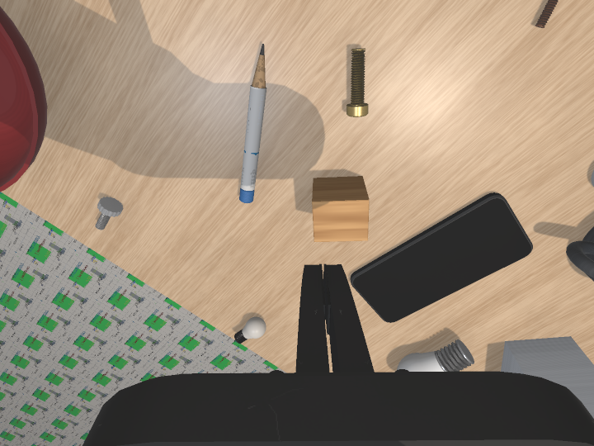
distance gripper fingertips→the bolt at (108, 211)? 21.4 cm
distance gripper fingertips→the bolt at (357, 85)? 14.5 cm
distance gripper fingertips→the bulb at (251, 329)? 20.7 cm
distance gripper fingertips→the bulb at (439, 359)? 24.3 cm
